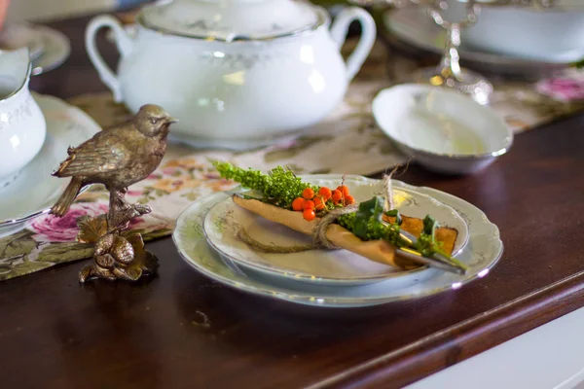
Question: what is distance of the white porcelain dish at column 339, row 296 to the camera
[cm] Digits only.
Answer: 77.3

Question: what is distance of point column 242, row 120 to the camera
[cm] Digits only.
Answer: 104.8

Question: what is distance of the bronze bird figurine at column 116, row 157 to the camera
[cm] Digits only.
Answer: 79.1

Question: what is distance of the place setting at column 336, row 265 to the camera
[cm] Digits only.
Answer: 81.1

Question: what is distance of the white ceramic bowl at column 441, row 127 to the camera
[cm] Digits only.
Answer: 113.3

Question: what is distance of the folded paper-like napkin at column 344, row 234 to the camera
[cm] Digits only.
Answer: 79.0

